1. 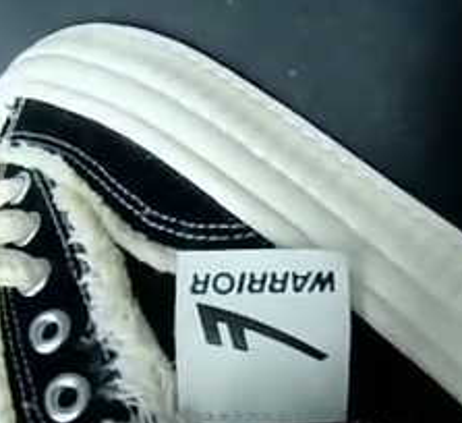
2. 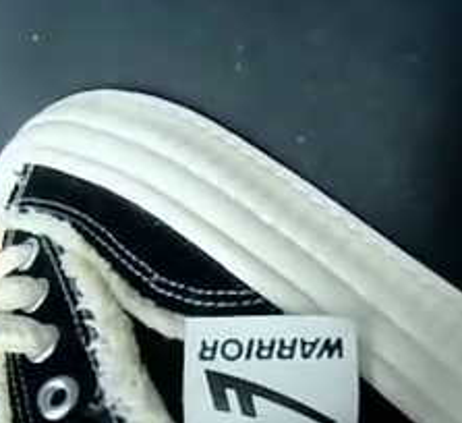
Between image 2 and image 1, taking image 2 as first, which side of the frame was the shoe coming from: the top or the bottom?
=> the bottom
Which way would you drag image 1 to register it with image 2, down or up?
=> down
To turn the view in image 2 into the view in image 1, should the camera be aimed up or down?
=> down
